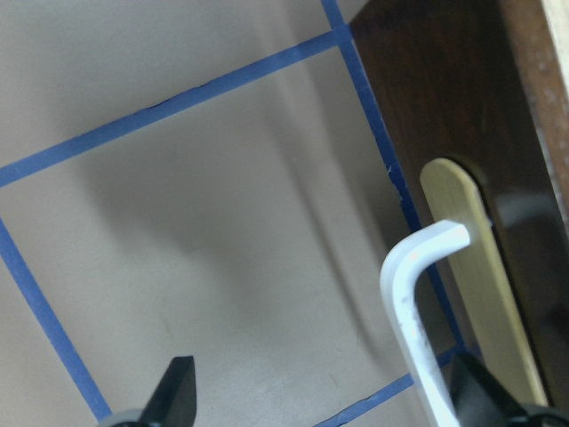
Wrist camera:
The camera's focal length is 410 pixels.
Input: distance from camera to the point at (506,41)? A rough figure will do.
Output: 12 centimetres.
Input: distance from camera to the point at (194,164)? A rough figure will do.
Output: 26 centimetres.
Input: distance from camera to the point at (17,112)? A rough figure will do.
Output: 24 centimetres.
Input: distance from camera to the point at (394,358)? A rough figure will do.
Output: 30 centimetres.
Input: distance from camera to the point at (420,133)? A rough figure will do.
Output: 20 centimetres.
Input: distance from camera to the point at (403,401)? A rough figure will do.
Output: 30 centimetres.
